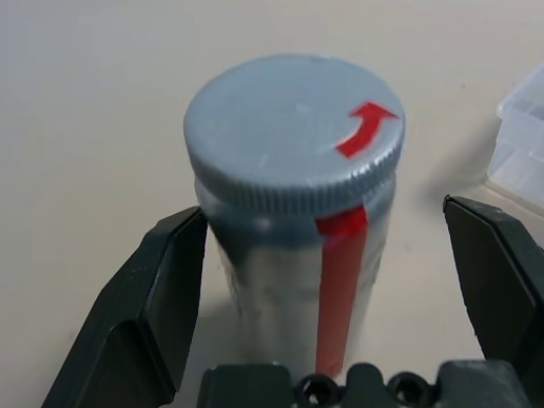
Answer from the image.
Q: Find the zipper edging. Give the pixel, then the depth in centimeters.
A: I can't spot any zipper edging.
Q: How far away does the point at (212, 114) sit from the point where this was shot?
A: about 10 centimeters
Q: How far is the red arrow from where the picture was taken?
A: about 9 centimeters
